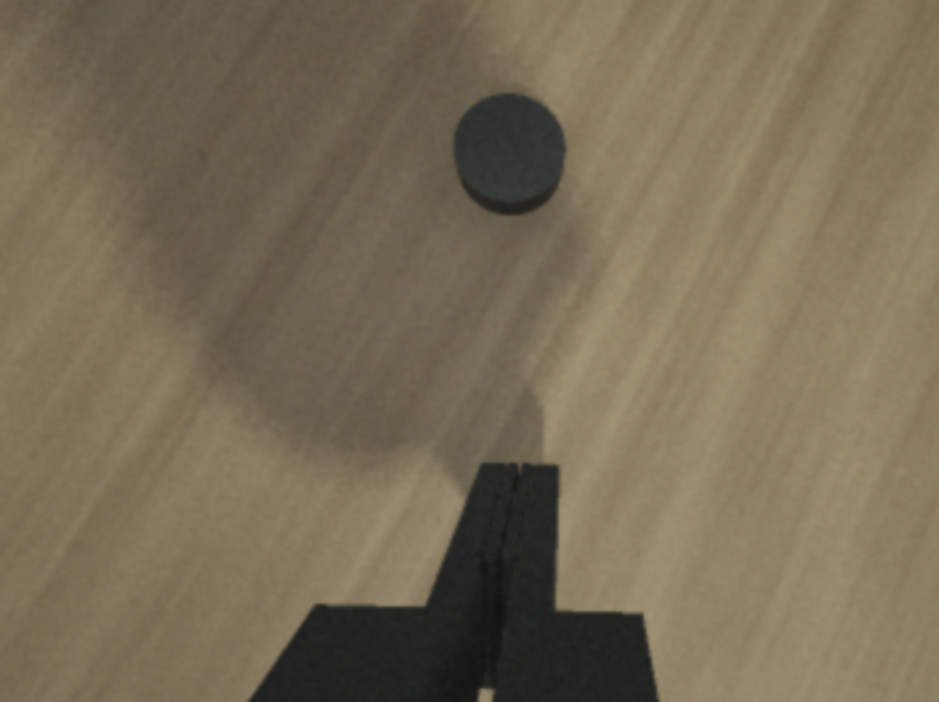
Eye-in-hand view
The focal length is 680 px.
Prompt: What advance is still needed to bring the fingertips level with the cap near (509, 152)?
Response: 2.3 cm.

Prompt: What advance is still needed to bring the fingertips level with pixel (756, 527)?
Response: 1.7 cm.

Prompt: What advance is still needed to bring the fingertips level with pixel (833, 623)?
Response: 1.2 cm.

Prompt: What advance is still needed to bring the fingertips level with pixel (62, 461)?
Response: 0.9 cm.

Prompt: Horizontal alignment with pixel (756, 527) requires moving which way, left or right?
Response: Right, I think.

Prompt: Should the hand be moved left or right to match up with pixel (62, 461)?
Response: Easy: left.

